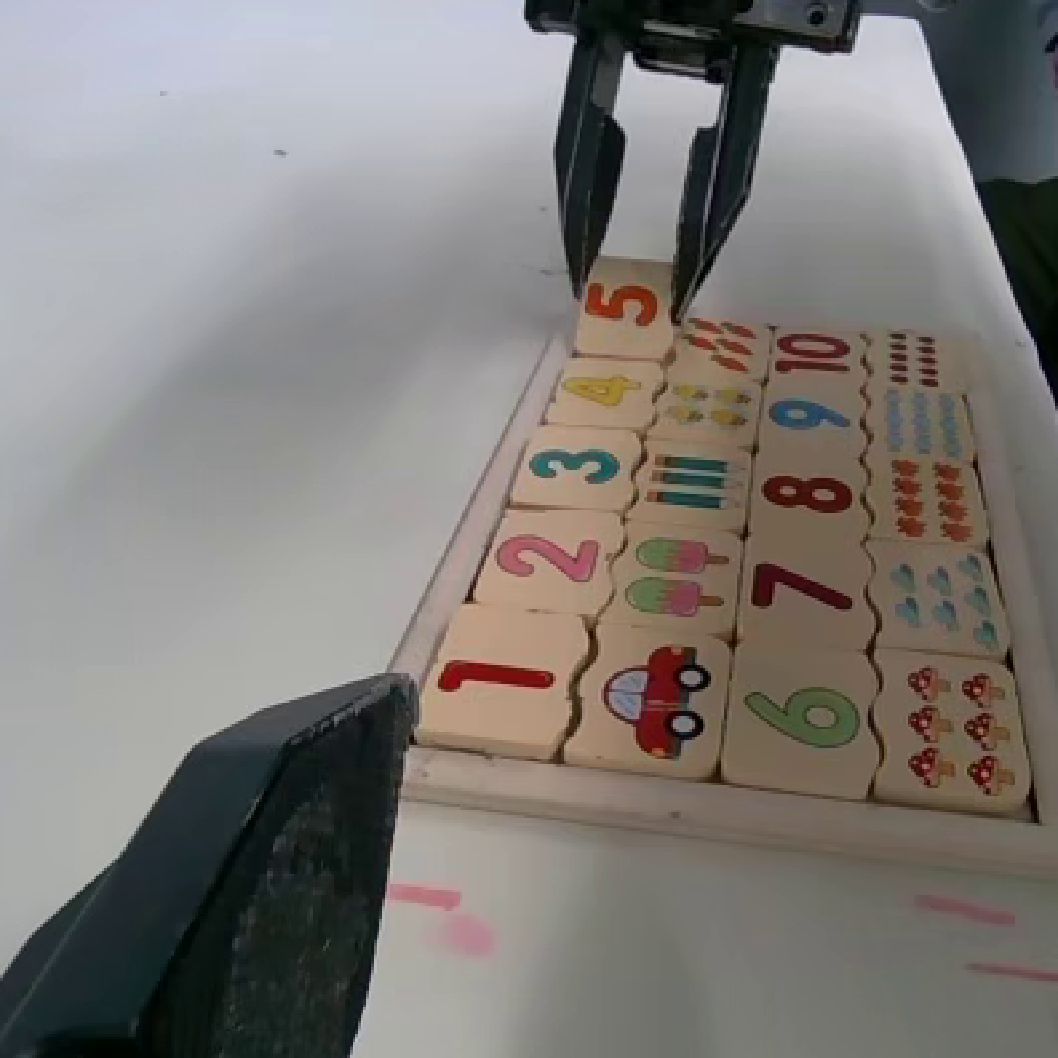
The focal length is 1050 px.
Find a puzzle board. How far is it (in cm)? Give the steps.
Location: (730, 607)
Endpoints: (462, 523), (1035, 597)
Apparent span = sqrt((1035 - 462)^2 + (597 - 523)^2) = 578 px
Actual span: about 13.0 cm
Distance = focal length * actual span / apparent span = 1050 * 13.0 / 578 = 23.6 cm
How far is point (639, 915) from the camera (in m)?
0.167
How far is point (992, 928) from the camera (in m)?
0.169
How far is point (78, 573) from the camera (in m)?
0.223
